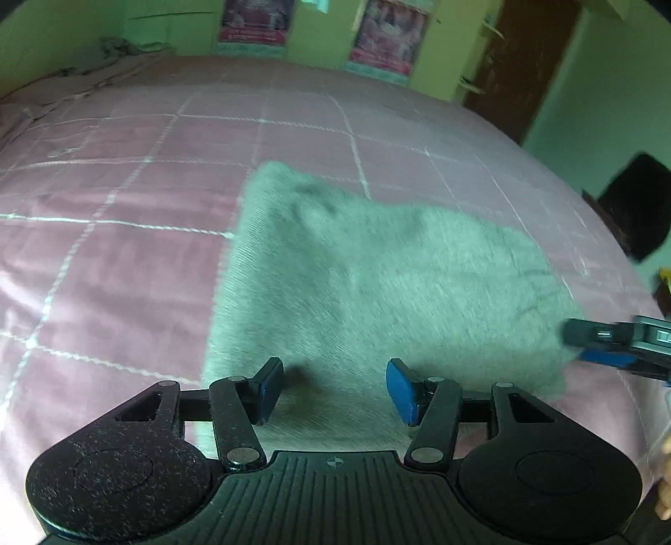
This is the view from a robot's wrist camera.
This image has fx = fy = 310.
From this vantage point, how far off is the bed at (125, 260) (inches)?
7.4 in
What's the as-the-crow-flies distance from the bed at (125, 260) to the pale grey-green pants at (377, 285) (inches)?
7.1 in
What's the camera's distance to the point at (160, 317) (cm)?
17.0 cm
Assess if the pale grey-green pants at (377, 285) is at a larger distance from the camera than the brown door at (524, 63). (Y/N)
N
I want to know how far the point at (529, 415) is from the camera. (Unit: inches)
3.0 in
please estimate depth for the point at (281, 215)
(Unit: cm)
20.0 cm
